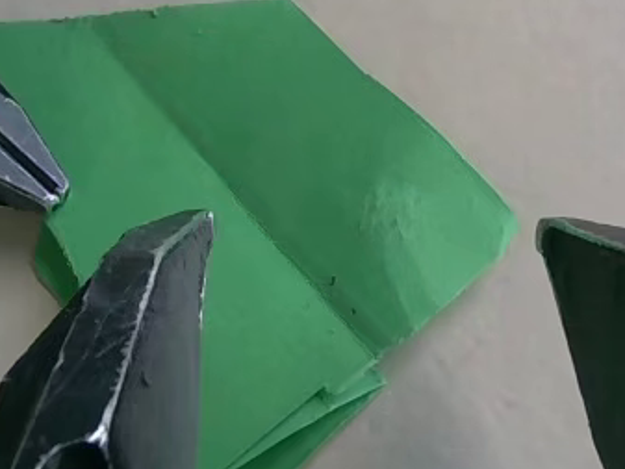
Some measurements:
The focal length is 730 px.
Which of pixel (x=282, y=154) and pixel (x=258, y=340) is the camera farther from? pixel (x=282, y=154)
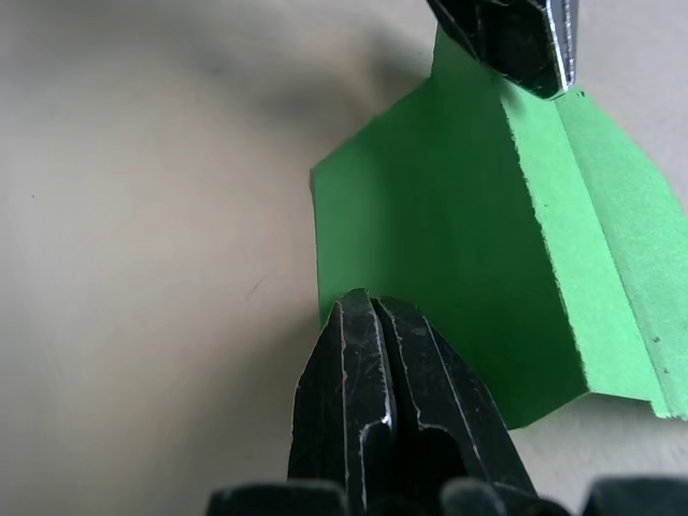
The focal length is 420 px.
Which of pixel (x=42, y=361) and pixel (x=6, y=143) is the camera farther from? pixel (x=6, y=143)
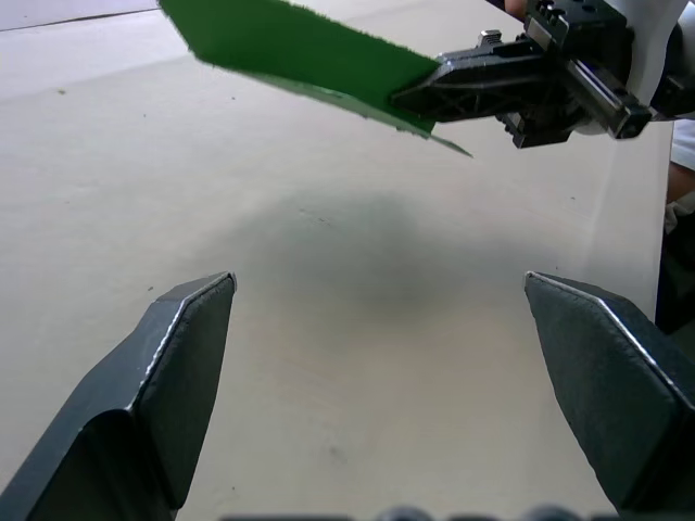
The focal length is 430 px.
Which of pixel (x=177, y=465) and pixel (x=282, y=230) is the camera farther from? pixel (x=282, y=230)
